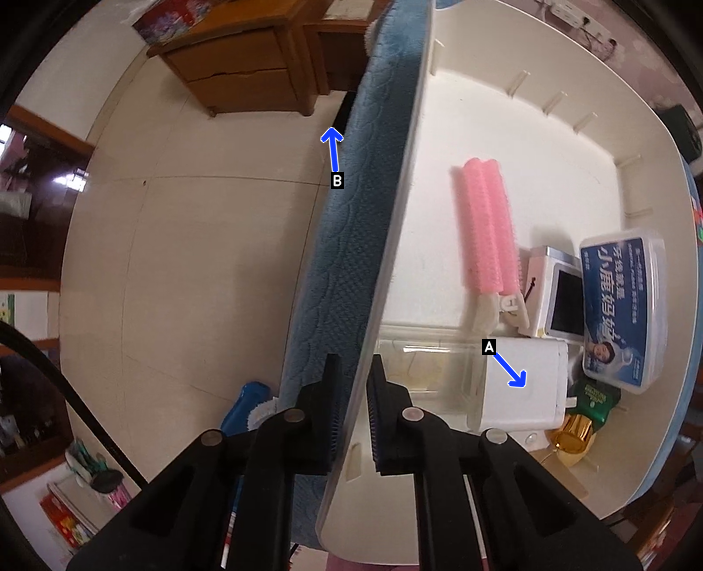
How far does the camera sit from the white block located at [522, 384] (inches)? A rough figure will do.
5

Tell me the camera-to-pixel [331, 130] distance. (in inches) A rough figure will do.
34

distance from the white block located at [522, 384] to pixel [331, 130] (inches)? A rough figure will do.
40

